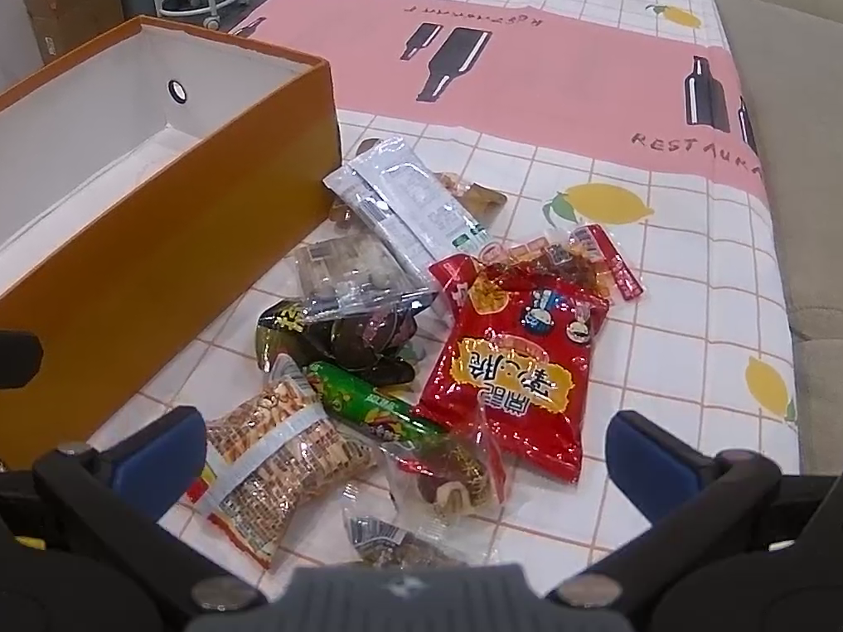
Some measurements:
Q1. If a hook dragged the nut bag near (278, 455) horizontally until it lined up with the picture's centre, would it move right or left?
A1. Right.

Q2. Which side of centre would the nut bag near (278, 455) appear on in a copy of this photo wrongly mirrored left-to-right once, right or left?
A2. Right.

